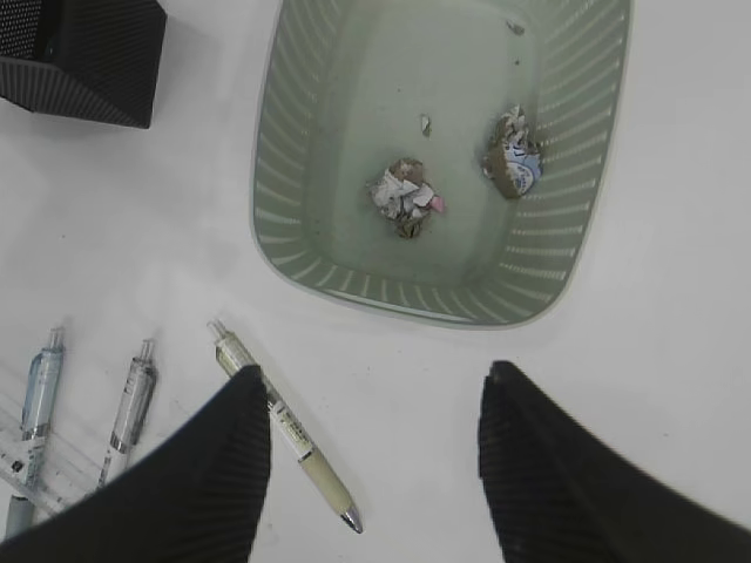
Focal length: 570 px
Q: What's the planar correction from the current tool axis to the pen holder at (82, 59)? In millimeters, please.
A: Left: 124mm, up: 48mm.
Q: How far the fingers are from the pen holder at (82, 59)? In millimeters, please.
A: 218mm.
